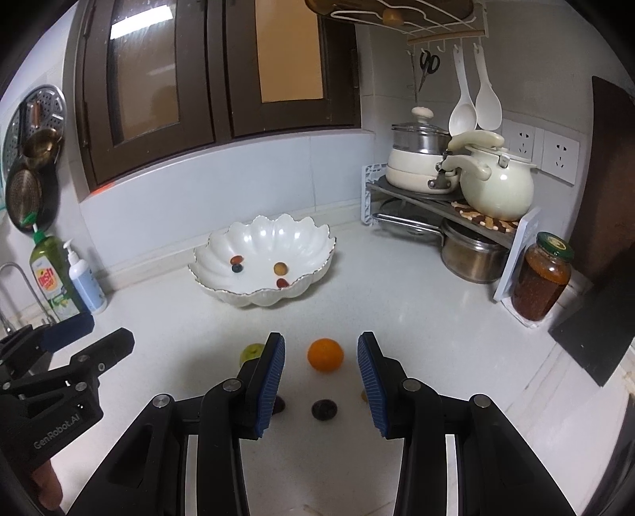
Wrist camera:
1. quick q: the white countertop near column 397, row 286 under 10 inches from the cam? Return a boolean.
False
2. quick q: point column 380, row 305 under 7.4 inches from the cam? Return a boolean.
False
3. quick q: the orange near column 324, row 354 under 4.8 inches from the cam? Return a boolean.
False
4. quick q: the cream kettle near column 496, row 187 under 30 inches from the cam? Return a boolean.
True
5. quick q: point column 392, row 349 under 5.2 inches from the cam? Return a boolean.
False
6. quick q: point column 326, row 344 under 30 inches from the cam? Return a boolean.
True
